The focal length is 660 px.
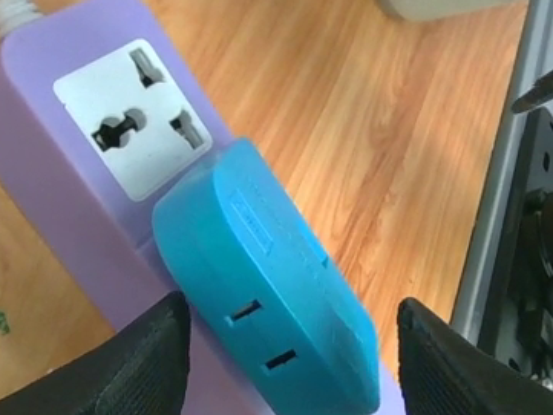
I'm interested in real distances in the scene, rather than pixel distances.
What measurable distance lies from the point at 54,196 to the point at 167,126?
33mm

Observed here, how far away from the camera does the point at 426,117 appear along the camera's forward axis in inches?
12.85

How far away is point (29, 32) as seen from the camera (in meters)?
0.15

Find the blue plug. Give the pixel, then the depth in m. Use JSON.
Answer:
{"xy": [247, 236], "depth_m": 0.131}

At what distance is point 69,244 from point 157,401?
65mm

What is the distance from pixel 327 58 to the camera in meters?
0.28

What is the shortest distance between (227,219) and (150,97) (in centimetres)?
5.7

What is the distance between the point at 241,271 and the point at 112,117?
57mm

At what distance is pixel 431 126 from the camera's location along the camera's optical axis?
32.5 centimetres

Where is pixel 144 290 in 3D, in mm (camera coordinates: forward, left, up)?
(160, 32, -20)

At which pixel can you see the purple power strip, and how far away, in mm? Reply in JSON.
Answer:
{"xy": [31, 114], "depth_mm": 148}

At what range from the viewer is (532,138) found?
1.276 feet

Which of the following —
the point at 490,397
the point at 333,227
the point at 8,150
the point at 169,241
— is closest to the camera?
the point at 490,397

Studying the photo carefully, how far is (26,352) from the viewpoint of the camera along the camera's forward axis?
0.16 meters

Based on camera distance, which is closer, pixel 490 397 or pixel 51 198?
pixel 490 397

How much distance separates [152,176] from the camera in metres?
0.16

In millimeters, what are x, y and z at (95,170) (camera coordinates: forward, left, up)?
(153, 41, 8)

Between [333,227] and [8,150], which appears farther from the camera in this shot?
[333,227]

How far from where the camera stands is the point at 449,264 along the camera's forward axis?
0.992ft
